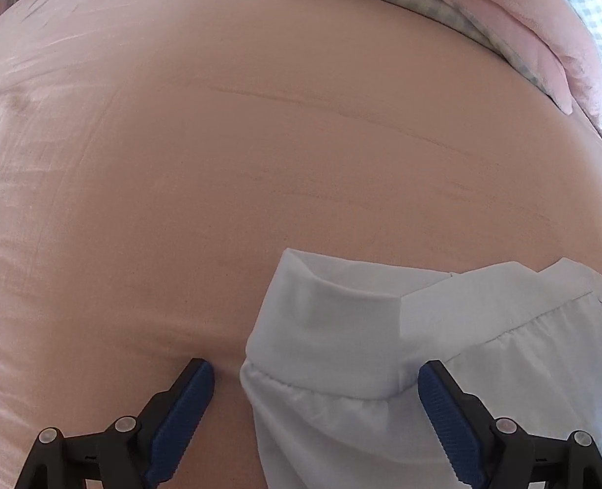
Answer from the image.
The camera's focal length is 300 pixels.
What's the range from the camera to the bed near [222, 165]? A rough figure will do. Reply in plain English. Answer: Measured from the camera, the bed near [222, 165] is 6 inches away.
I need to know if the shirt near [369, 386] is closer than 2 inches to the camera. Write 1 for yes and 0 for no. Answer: 0
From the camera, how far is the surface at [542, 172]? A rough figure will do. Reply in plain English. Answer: In camera coordinates, the surface at [542, 172] has a depth of 9 inches.
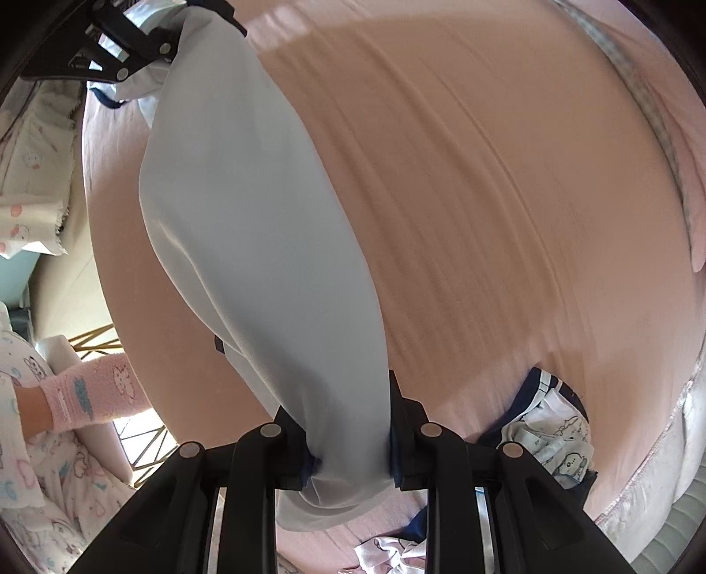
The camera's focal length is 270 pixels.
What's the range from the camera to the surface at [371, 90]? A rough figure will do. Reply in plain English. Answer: Measured from the camera, the surface at [371, 90] is 7 inches away.
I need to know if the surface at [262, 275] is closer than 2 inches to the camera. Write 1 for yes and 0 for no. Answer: 0
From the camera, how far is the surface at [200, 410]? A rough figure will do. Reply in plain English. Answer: In camera coordinates, the surface at [200, 410] has a depth of 7 inches.
